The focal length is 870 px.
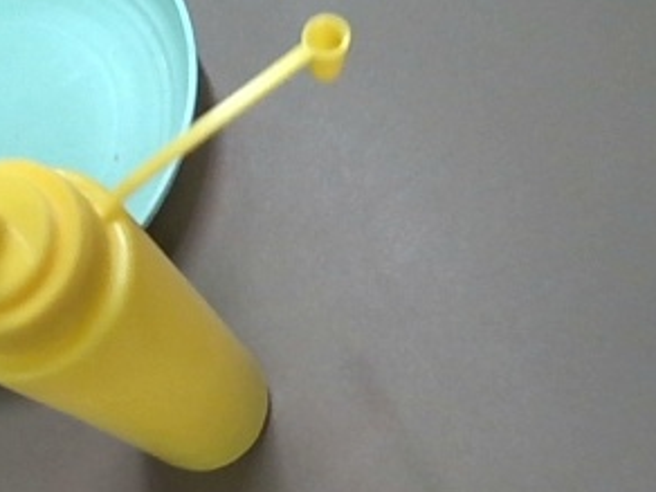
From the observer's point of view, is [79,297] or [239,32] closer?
[79,297]

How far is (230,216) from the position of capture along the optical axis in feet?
1.070

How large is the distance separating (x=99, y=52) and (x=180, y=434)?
0.183 m

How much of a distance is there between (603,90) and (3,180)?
229 millimetres

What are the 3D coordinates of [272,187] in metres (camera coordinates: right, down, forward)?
(-0.021, -0.021, 0.328)

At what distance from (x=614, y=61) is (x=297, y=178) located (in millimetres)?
119

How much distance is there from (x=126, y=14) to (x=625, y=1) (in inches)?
7.45

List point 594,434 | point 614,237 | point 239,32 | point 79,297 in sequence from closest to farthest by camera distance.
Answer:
point 79,297 → point 594,434 → point 614,237 → point 239,32

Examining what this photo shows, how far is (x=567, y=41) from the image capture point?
1.100ft

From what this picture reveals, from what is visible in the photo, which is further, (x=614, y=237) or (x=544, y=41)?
(x=544, y=41)

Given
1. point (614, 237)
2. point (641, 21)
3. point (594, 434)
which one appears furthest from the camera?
point (641, 21)

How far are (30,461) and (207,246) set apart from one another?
0.336 ft

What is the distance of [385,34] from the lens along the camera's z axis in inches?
13.67

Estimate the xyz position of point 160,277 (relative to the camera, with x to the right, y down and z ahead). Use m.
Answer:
(-0.038, 0.007, 0.196)

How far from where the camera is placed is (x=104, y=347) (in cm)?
17.3

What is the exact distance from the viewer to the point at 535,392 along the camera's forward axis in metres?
0.287

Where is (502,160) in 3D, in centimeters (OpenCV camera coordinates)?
(6.0, -2.9, 32.0)

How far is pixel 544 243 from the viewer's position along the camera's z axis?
30.6 centimetres

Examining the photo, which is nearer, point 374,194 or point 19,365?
point 19,365

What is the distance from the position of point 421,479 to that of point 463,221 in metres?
0.091

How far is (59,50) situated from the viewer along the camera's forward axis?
0.359 m

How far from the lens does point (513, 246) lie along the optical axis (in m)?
0.307

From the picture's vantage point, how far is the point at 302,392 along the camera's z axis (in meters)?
0.296
